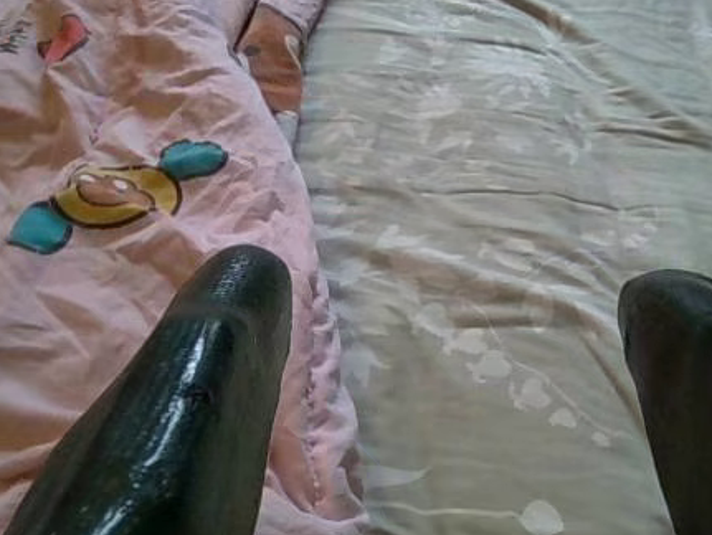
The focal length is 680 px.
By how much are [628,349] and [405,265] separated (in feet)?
1.201

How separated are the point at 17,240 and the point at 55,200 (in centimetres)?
3.4

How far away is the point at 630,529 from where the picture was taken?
0.341 m

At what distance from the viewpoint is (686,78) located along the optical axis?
62.8cm

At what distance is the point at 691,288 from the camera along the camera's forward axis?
8.5cm

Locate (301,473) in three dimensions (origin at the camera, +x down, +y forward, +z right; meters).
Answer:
(0.098, 0.321, -0.026)

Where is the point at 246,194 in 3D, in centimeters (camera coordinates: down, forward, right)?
(-4.8, 43.4, -7.0)

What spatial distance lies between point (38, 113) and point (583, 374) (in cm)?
43.2

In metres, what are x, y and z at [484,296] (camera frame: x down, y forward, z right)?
(0.019, 0.447, 0.087)

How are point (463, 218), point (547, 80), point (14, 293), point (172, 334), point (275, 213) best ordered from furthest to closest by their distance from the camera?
1. point (547, 80)
2. point (463, 218)
3. point (275, 213)
4. point (14, 293)
5. point (172, 334)

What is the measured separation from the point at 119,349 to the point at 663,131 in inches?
19.00

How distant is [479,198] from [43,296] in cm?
30.8

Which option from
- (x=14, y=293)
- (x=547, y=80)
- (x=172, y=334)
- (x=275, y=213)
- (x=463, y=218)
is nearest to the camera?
(x=172, y=334)

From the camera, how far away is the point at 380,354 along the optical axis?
41.6 cm

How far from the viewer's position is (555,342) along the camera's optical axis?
0.421 m

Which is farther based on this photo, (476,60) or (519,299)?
(476,60)

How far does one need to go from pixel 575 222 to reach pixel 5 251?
38.5 cm

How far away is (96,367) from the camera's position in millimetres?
357

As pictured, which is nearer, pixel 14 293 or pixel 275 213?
pixel 14 293

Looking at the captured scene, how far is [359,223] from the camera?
49.1 centimetres

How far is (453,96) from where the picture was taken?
604mm

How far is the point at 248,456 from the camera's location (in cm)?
8.1
